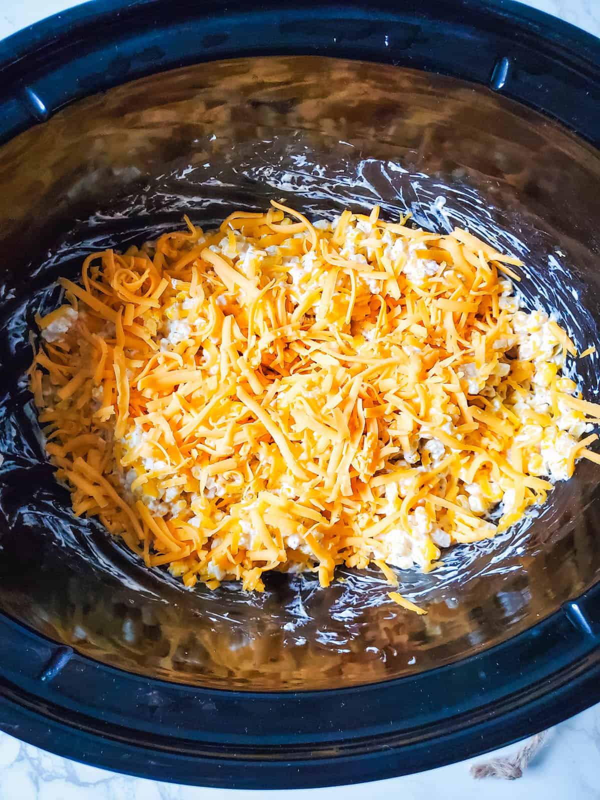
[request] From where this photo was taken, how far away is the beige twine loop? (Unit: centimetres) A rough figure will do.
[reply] About 38cm.
